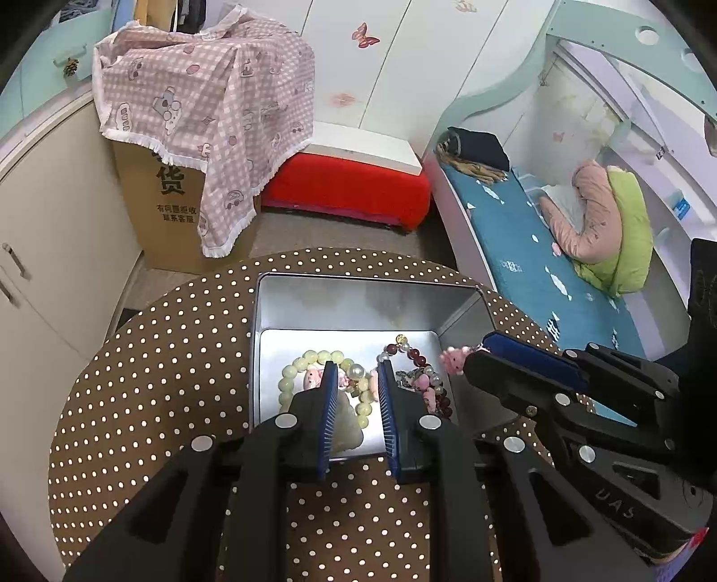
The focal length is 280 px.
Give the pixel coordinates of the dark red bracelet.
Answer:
(415, 356)

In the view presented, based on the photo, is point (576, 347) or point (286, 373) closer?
point (286, 373)

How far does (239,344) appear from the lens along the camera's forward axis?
0.598 feet

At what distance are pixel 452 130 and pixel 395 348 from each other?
4.229 ft

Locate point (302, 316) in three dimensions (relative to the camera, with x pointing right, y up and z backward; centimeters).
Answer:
(-3.8, -1.0, -17.9)

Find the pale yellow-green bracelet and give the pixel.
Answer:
[309, 359]

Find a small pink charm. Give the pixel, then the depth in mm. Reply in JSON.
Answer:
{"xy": [453, 358], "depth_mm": 130}

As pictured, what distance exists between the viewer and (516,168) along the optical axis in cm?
137.1

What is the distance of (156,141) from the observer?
466 mm

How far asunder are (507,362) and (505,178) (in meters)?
1.571

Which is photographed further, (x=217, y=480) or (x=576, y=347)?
(x=576, y=347)

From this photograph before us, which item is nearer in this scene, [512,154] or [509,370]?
[509,370]

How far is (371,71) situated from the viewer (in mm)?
963

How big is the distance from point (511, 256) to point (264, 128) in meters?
0.940

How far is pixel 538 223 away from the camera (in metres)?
1.128

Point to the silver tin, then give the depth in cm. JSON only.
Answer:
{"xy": [269, 309], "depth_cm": 16.7}

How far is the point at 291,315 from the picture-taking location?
17.7 cm

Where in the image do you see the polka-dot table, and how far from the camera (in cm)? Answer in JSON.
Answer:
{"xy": [148, 381], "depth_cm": 14.5}

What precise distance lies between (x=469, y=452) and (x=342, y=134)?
1348 millimetres

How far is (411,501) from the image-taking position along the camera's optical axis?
150mm

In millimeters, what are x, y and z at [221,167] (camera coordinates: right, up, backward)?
(-315, 302, -522)

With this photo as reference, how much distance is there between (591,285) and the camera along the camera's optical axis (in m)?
1.010
